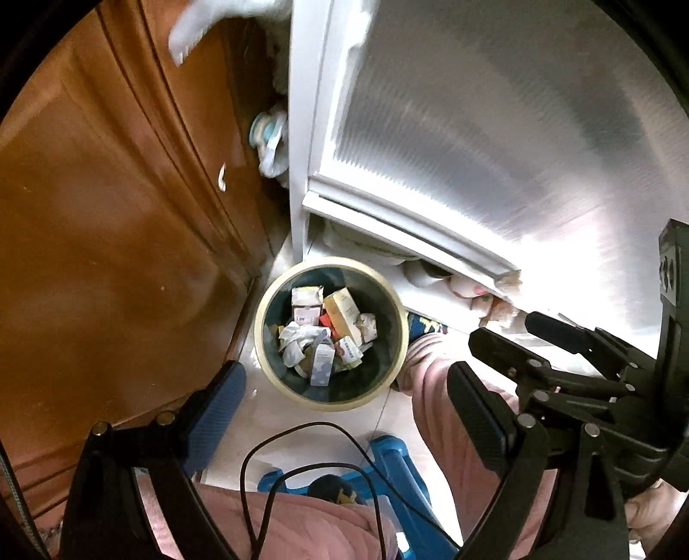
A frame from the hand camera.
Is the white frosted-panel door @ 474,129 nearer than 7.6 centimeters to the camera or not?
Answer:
No
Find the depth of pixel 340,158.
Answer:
20.5 centimeters
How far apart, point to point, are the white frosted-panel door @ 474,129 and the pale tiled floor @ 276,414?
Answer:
63.9 centimeters
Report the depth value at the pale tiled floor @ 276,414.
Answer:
57.1 centimeters
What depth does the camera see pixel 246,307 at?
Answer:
48.1 centimeters
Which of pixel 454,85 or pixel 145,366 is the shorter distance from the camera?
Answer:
Pixel 454,85
